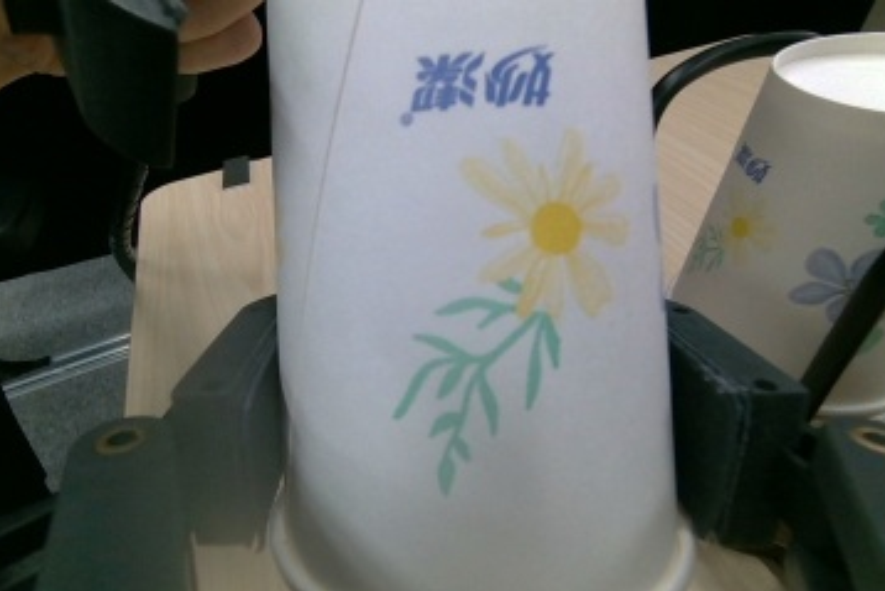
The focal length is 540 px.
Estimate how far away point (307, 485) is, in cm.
6.1
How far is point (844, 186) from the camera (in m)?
0.116
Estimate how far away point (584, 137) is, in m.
0.054
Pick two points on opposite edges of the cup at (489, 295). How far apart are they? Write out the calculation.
Real span ~ 4.3 cm
Edges: (279, 297), (660, 295)
Span in pixels = sqrt((660 - 279)**2 + (297 - 295)**2) = 381 px
